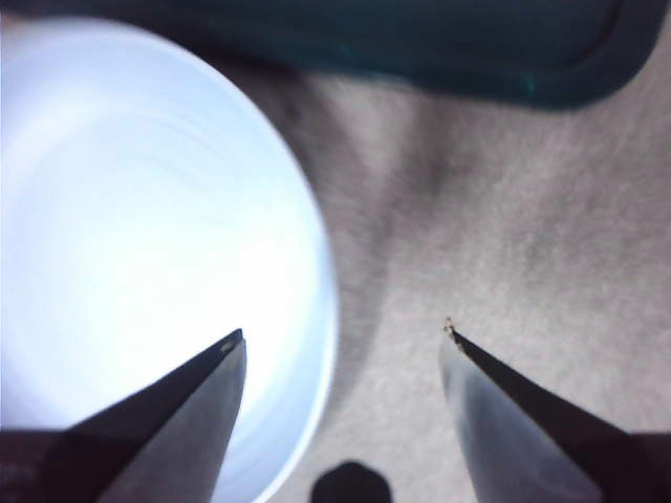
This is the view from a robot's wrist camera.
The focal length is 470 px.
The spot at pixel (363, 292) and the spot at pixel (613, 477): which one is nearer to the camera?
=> The spot at pixel (613, 477).
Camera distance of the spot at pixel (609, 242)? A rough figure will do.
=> 6 inches.
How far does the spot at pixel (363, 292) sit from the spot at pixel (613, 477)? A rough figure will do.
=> 5 inches.
